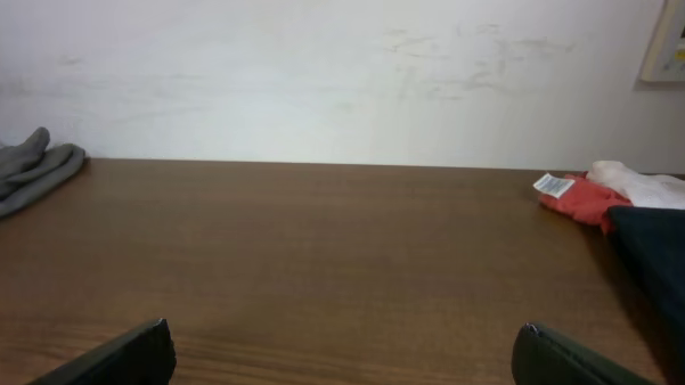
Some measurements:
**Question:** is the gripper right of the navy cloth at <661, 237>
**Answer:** No

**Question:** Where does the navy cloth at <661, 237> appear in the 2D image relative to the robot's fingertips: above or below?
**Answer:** Above

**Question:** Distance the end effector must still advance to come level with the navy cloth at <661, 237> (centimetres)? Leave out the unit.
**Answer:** 24.3

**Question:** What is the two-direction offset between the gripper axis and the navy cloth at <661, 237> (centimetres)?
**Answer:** right: 31.0, down: 10.8

